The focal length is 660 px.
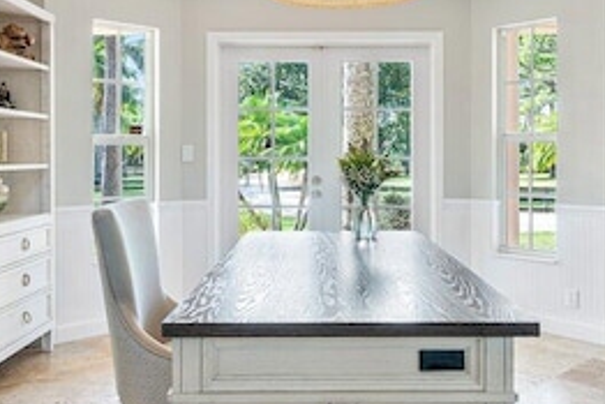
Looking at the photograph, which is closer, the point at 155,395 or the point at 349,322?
the point at 349,322

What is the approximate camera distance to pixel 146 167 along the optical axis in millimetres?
4722

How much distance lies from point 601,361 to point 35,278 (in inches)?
125

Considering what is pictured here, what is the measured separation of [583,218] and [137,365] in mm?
2962

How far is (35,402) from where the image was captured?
327 cm

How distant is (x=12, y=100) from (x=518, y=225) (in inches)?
129

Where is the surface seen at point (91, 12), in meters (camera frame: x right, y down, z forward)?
(-1.32, -1.20, 4.31)

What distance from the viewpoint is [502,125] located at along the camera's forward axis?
14.7ft

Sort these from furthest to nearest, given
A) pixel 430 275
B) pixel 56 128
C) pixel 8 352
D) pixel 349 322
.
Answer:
pixel 56 128
pixel 8 352
pixel 430 275
pixel 349 322

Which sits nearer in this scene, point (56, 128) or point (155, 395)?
point (155, 395)

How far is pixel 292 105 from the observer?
190 inches

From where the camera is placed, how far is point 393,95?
4.78m

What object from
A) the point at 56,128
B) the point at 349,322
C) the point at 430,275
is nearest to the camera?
the point at 349,322

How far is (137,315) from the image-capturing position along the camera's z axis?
2.15 metres

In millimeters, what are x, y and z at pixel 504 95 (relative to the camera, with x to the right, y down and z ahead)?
(1421, -742, 4457)

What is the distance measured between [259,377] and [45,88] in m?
3.09

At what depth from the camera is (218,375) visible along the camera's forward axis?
1411 millimetres

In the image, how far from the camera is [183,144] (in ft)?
15.8

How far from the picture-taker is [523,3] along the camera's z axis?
168 inches

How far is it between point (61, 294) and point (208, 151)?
53.5 inches

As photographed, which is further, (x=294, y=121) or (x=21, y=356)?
(x=294, y=121)

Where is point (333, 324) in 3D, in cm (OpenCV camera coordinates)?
(7, 25, 138)

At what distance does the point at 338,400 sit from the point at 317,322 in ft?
0.56
